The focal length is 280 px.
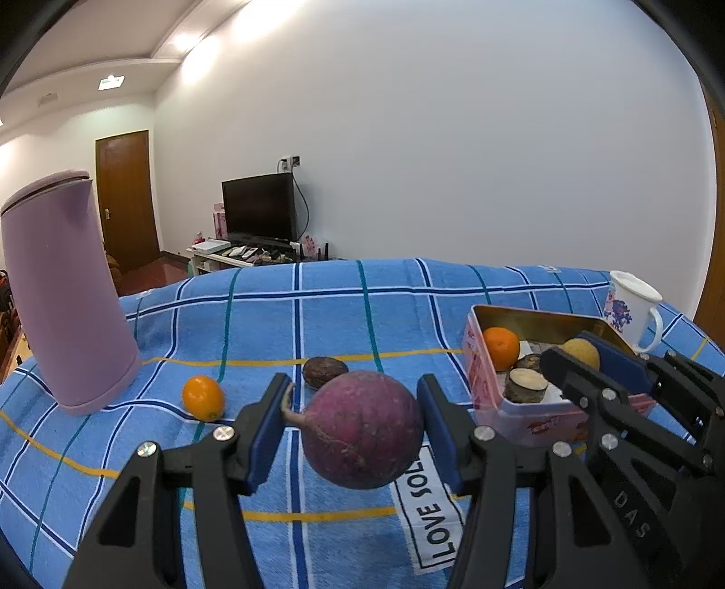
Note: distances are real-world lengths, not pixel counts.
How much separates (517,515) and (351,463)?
0.133m

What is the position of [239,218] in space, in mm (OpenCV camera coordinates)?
(-877, -693, 1886)

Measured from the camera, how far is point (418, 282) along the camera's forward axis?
329 millimetres

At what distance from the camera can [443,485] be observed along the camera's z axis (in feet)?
0.487

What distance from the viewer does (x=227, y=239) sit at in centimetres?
204.4

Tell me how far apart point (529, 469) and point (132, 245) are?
4579 mm

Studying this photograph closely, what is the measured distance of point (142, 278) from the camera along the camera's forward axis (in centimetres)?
278.9

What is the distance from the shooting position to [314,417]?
94mm

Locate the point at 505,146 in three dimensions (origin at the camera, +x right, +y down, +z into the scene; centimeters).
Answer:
(66.9, -72.8, 94.1)

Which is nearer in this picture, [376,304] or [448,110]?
[376,304]

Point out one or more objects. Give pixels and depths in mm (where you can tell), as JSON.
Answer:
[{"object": "tin box", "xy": [480, 362], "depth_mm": 216}, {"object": "round purple radish", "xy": [362, 427], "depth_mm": 88}, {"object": "tall lilac flask", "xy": [63, 294]}, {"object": "dark brown fruit", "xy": [324, 371], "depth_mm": 224}]

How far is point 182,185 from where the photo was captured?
2532mm

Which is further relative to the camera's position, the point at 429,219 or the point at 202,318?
the point at 429,219

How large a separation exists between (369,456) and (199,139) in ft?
10.194

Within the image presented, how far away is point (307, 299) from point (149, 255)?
4.404 meters

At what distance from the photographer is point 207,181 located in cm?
222.3

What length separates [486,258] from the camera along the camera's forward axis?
1.209m

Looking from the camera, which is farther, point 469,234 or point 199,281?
point 469,234
